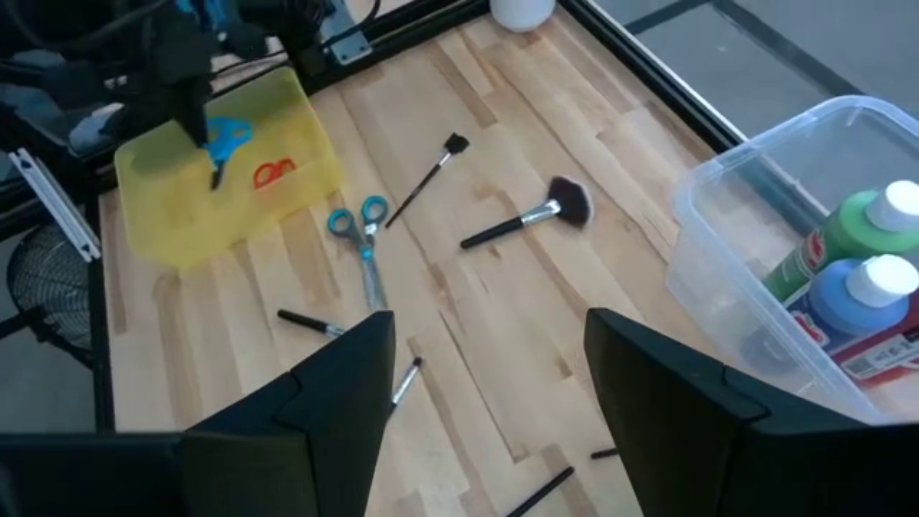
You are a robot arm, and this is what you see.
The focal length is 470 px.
Does a rightward nudge carry the blue paint bottle at 850,306 toward the centre or away from the centre of the image?

Away from the centre

Which way should the gripper drift, right or left, to steer clear of the green paint bottle at 869,229?

Left

